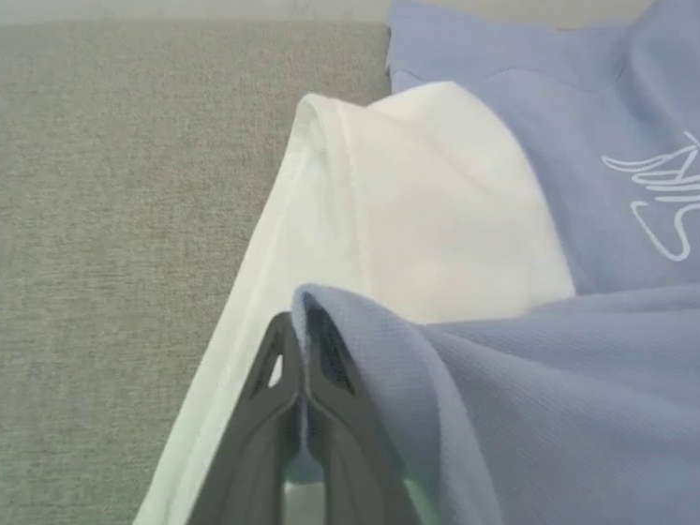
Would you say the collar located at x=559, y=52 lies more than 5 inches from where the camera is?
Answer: Yes.
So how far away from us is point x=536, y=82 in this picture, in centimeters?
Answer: 25 centimeters.
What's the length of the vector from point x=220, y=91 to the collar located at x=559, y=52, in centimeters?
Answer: 20 centimeters.
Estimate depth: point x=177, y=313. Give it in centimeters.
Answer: 14 centimeters.
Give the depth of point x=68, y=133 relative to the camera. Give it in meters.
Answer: 0.19 meters.
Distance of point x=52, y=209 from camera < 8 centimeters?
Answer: No.
